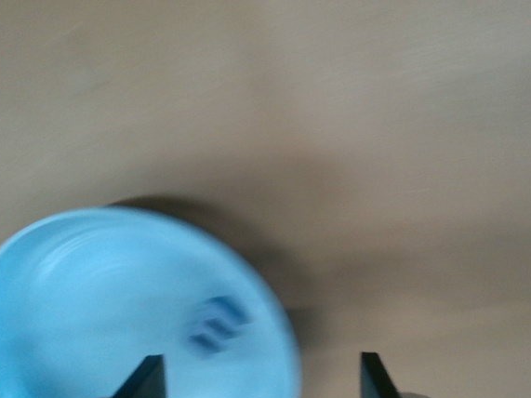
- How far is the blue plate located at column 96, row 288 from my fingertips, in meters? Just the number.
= 0.124
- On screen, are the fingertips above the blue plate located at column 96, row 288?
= no
